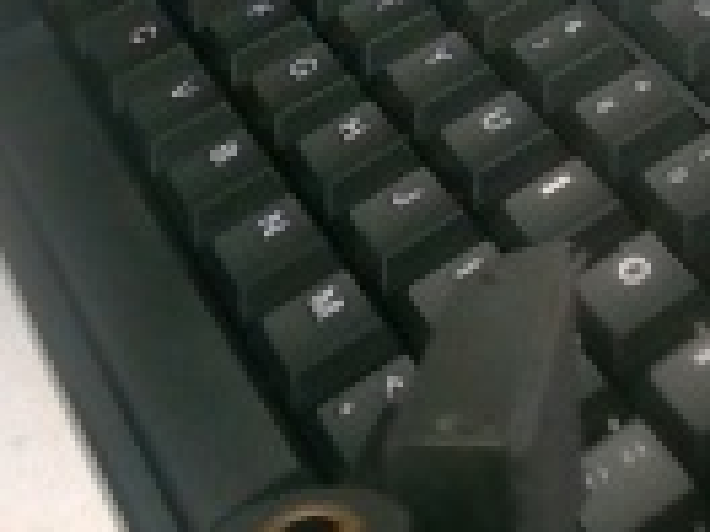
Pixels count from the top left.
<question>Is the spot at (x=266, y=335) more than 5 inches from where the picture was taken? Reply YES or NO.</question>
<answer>YES.</answer>
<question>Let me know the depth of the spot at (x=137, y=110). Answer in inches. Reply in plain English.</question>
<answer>That's 8.3 inches.</answer>
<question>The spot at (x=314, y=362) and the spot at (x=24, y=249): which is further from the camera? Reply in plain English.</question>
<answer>That would be the spot at (x=24, y=249).</answer>
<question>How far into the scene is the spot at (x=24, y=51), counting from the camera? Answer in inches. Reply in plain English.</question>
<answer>The spot at (x=24, y=51) sits about 9.2 inches away.</answer>
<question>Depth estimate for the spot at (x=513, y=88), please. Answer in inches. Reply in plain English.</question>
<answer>7.7 inches, roughly.</answer>
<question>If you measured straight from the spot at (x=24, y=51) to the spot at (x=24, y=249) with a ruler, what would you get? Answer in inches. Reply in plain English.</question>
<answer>Best guess: 1.8 inches.</answer>
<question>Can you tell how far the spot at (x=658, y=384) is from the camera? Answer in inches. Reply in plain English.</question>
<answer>I'd say 5.8 inches.</answer>
